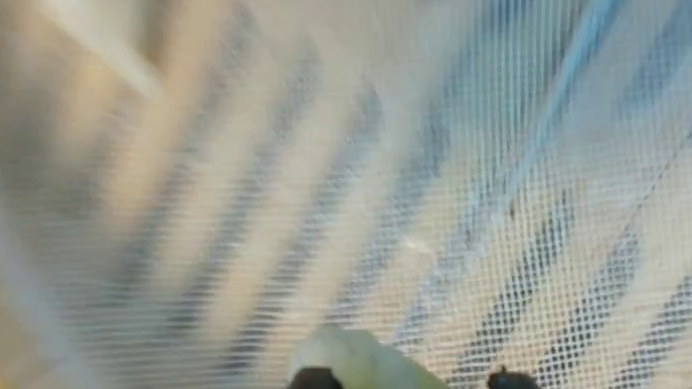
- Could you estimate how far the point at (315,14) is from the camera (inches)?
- 6.9 inches
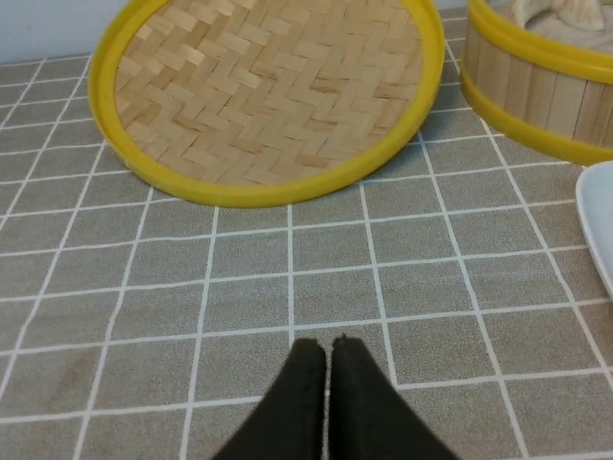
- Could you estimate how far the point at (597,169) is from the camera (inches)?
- 12.8 inches
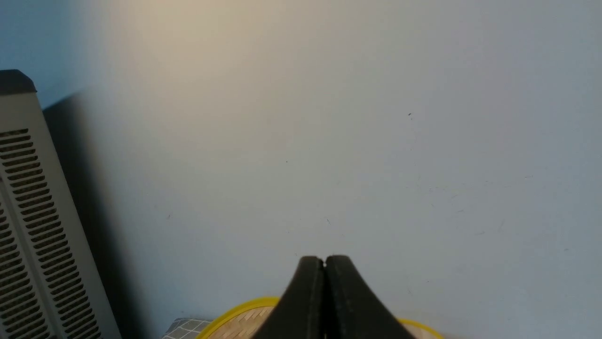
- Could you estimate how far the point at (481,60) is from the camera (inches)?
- 20.0 inches
